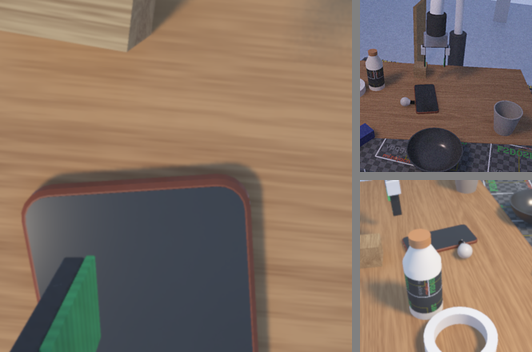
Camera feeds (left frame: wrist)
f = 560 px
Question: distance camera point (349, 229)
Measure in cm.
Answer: In camera coordinates, point (349, 229) has a depth of 18.6 centimetres.

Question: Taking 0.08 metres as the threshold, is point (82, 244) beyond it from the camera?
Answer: Yep.

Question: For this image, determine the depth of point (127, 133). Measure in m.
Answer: The camera sees point (127, 133) at a depth of 0.180 metres.

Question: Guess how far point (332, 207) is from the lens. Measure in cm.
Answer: The camera sees point (332, 207) at a depth of 18.3 centimetres.

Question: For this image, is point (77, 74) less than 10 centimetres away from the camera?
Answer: Nope.

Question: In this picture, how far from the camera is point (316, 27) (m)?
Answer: Relative to the camera, point (316, 27) sits at a depth of 0.165 metres.

